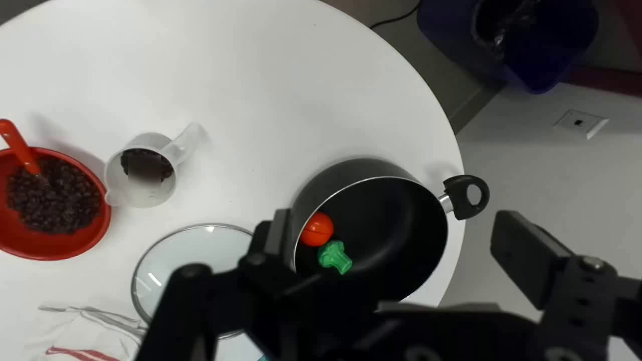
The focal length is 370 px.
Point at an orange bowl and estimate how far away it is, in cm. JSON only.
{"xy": [55, 250], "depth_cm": 50.8}
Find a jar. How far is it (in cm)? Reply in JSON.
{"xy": [143, 195], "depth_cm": 49.5}
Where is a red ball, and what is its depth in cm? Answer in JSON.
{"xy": [317, 229], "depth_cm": 57.8}
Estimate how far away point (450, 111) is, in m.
1.402
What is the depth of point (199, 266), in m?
0.110
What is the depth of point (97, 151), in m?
0.507
